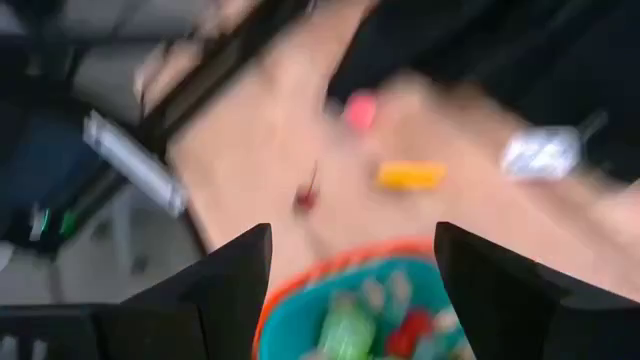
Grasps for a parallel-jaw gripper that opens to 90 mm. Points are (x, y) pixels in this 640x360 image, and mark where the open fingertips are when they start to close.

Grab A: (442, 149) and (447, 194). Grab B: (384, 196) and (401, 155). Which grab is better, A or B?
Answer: B

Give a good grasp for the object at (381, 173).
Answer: [[400, 193], [405, 161]]

